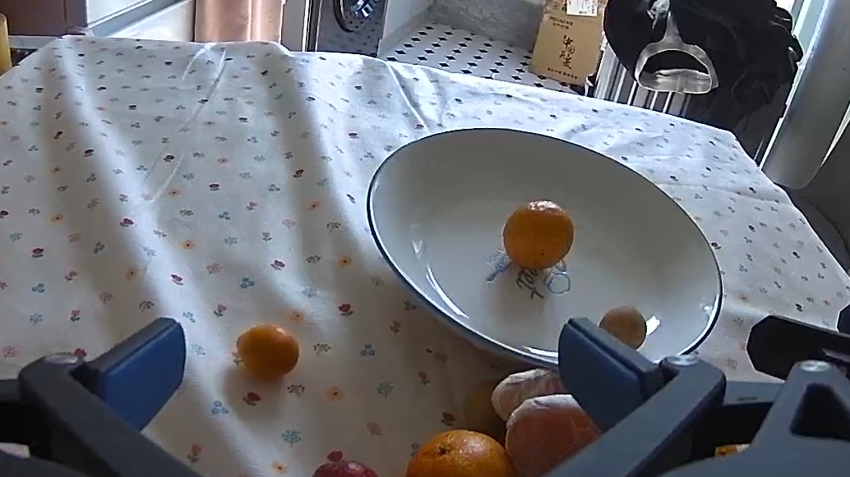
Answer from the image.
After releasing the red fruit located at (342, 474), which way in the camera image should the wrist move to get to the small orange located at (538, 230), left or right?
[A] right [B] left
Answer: [A]
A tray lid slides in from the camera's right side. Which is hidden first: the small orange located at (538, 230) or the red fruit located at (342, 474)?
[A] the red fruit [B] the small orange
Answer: [B]
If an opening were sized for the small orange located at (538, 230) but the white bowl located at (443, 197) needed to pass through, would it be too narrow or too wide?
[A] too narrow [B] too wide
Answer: [A]
